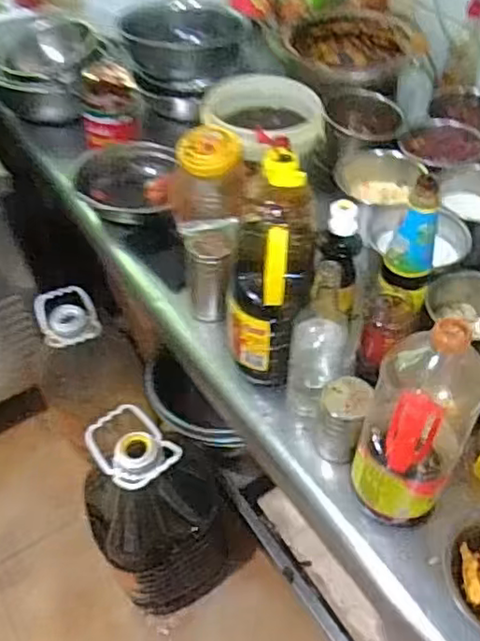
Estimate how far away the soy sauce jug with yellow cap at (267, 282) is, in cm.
77.9
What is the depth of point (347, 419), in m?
0.743
